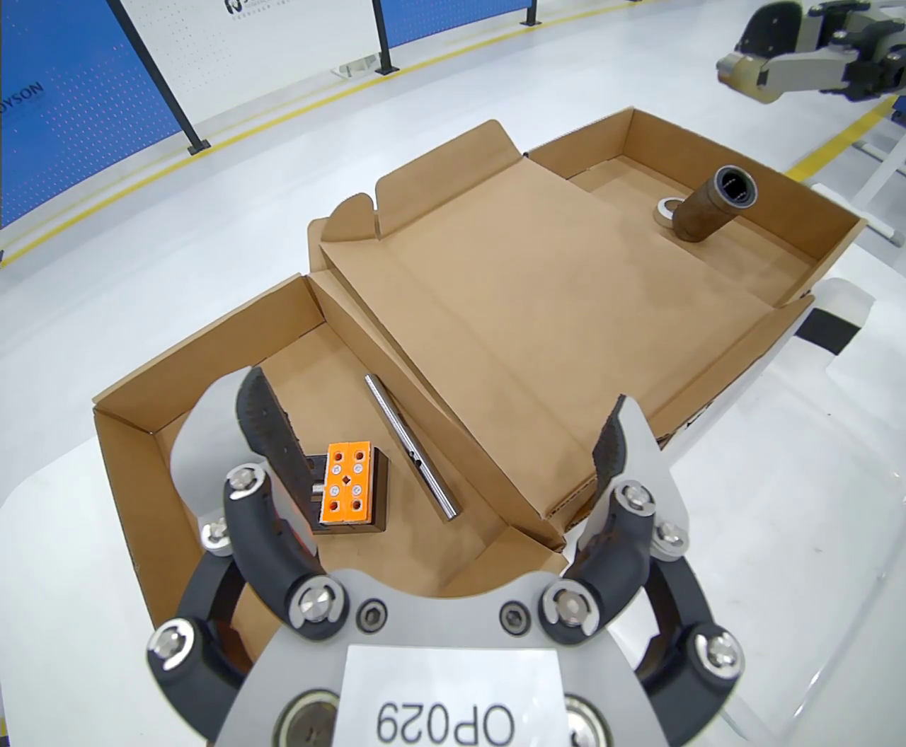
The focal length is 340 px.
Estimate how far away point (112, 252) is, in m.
1.658
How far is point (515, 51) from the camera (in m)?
2.580
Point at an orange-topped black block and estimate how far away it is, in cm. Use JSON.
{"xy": [347, 484], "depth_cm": 23.6}
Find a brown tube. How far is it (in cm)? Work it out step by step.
Pixel: (715, 206)
Opposite edges: (697, 188), (727, 222)
Apparent size = sqrt((727 - 697)^2 + (222 - 188)^2) = 45 px
Actual size ≈ 4.9 cm
Depth = focal length * actual size / apparent size = 340 * 4.9 / 45 = 37.0 cm
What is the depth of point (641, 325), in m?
0.271
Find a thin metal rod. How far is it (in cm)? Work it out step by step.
Pixel: (412, 447)
Opposite edges: (367, 374), (456, 518)
Apparent size = sqrt((456 - 367)^2 + (518 - 374)^2) = 169 px
Actual size ≈ 15.2 cm
Depth = focal length * actual size / apparent size = 340 * 15.2 / 169 = 30.6 cm
